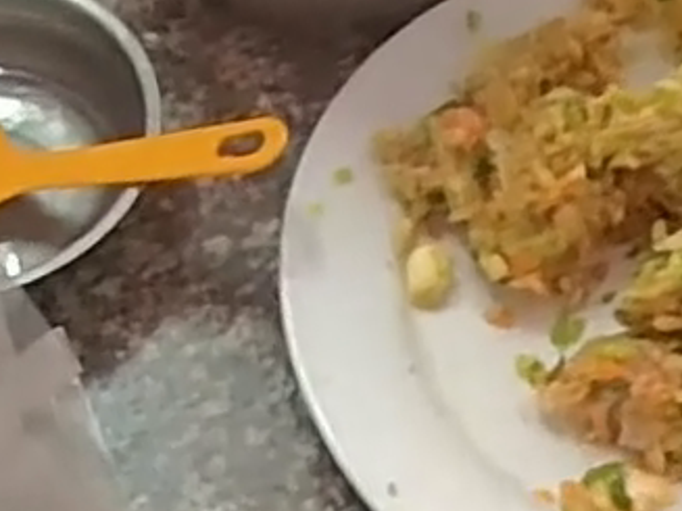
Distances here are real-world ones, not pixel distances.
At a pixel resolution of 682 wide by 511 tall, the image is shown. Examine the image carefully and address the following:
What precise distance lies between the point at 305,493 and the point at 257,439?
0.074 feet

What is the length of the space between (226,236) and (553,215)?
109 millimetres

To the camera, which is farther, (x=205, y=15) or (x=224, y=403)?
(x=205, y=15)

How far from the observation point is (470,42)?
45.0 centimetres

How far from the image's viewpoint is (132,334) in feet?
1.36

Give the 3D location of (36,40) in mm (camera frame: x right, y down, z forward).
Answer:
(-99, -70, 437)

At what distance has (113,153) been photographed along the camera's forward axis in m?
0.41

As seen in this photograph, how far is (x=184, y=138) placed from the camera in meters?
0.40

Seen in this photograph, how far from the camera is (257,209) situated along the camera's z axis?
43.8cm

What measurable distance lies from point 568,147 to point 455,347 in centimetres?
6.7

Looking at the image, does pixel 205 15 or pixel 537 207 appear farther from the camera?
pixel 205 15

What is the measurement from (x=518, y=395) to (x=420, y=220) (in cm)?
6.3

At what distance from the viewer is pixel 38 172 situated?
416 millimetres

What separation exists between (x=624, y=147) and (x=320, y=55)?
0.429 feet

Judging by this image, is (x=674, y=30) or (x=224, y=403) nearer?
(x=224, y=403)

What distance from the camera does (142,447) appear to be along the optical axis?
0.39 meters

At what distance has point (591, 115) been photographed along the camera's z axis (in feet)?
1.29

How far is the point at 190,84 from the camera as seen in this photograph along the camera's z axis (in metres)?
0.47

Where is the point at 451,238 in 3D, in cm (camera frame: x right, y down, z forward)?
(3.4, -0.5, 42.0)

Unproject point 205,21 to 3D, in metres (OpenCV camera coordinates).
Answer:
(-0.049, -0.083, 0.483)
